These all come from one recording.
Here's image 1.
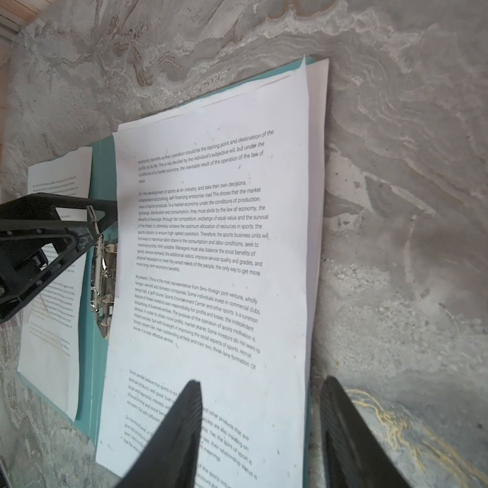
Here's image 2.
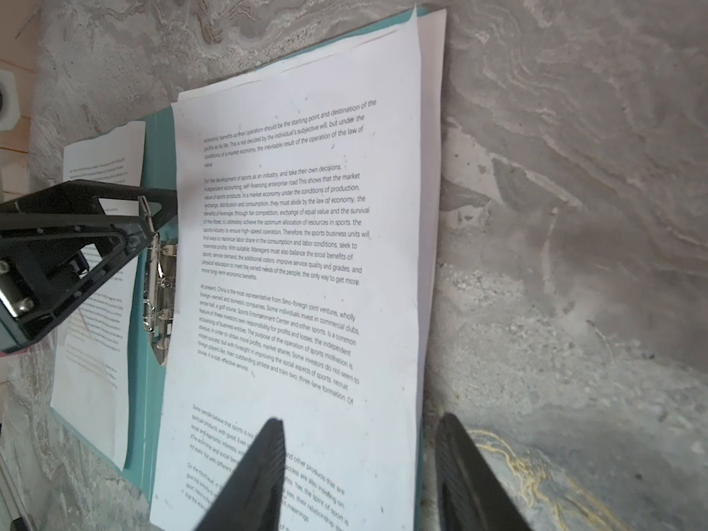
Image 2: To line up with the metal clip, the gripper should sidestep left.
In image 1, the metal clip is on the left.
